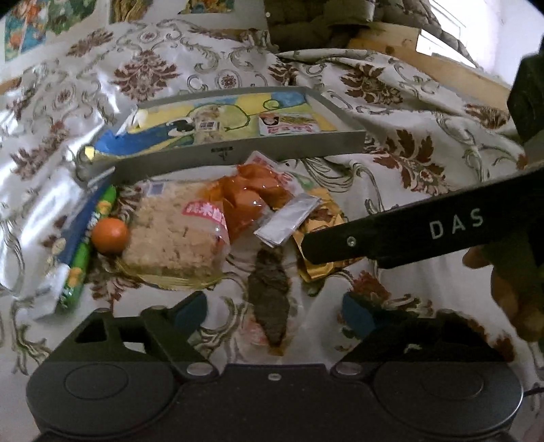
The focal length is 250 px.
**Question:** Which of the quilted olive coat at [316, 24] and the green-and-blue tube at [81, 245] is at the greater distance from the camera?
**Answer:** quilted olive coat

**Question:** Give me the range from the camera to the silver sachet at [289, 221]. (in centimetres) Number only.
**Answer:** 20.2

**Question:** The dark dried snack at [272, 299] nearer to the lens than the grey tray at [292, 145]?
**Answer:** Yep

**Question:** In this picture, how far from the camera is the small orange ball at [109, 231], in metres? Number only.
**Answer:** 0.173

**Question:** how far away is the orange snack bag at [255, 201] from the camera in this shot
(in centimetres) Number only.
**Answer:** 20.8

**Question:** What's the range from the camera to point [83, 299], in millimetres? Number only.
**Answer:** 146

